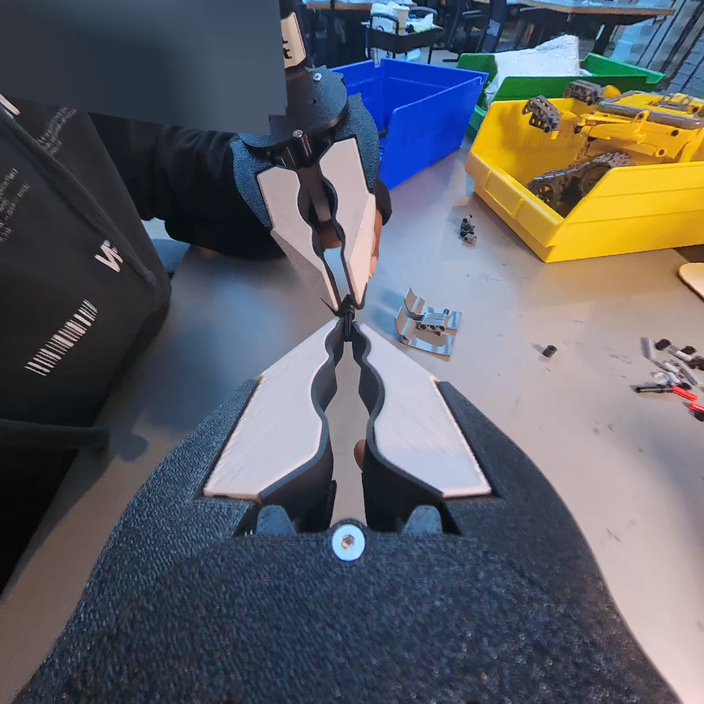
- What's the camera depth reading for pixel x=619, y=446? Reply in plain English.
- It's roughly 20.5 cm from the lens.
- Estimate depth: pixel x=400, y=184. Reply in plain English.
- Somewhere near 45.9 cm.
- Quick one: depth of pixel x=679, y=136? Reply in plain English.
- It's about 28.0 cm away.
- Of pixel x=634, y=470 and pixel x=497, y=10, which has the smaller depth? Reply in plain English.
- Pixel x=634, y=470, I think.
- Range to pixel x=102, y=374? Reply in plain English.
- 20.7 cm.
- Quick one: depth of pixel x=659, y=580? Reply in plain English.
- The depth is 15.9 cm.
- What's the as-the-crow-flies distance from pixel x=102, y=374 to pixel x=400, y=184? Reply in plain English.
- Best guess: 45.0 cm.
